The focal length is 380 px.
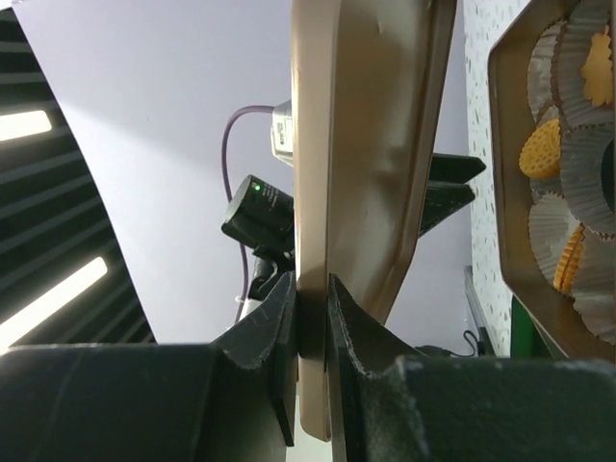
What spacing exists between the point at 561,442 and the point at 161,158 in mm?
983

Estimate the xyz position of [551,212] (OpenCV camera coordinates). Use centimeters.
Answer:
(17.3, -1.8, 27.5)

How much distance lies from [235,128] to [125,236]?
466mm

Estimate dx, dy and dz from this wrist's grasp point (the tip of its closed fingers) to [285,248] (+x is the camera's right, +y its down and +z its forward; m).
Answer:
(-0.031, -0.005, 0.260)

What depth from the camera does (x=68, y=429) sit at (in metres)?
0.030

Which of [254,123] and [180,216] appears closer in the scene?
[254,123]

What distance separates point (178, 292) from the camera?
1.092 m

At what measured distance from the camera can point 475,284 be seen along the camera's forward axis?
31.27 inches

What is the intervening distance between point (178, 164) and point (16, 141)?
185.0cm

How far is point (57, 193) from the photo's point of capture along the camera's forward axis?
227.9 centimetres

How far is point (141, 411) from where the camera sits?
31 mm

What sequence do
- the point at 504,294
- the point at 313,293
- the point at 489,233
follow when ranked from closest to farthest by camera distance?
the point at 313,293, the point at 504,294, the point at 489,233

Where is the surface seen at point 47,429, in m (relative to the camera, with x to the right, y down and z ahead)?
(-0.021, 0.015, 0.030)

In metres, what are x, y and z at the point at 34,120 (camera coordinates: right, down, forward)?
(-1.664, -0.686, 2.210)

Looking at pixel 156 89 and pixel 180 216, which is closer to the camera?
pixel 156 89

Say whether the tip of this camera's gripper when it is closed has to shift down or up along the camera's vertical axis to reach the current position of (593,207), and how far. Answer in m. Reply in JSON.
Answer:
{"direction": "up", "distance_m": 0.036}

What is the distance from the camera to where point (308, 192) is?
0.377 ft

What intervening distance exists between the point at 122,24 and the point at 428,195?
2.657 feet

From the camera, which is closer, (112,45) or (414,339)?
(112,45)

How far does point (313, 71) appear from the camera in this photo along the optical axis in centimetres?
9.8

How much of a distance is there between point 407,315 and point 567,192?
2.548 feet

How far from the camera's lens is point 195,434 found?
0.032 metres

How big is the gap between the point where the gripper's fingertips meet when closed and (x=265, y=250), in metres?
0.267

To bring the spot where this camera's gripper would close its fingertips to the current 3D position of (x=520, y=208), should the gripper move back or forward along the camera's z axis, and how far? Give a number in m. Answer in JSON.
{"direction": "forward", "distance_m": 0.152}

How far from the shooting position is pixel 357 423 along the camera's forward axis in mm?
62

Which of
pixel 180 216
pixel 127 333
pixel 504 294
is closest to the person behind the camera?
pixel 504 294

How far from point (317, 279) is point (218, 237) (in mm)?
893
